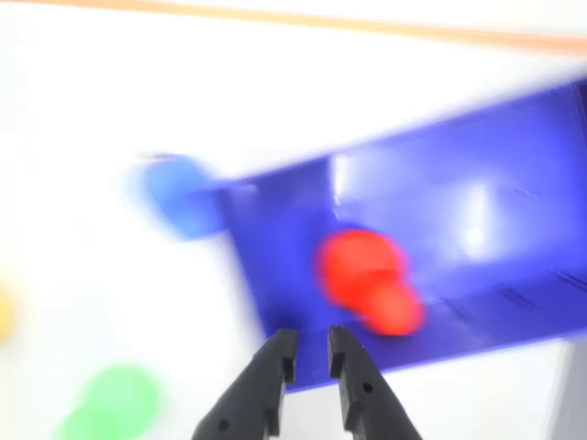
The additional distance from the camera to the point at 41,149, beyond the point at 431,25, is 46 millimetres.
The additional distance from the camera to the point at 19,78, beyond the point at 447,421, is 35 millimetres.
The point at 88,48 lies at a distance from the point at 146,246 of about 155 millimetres.
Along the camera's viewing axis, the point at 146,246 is 240 millimetres out.
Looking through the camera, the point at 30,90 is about 249 millimetres away.
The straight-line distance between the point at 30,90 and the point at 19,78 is 14 millimetres.
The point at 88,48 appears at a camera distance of 239 millimetres.
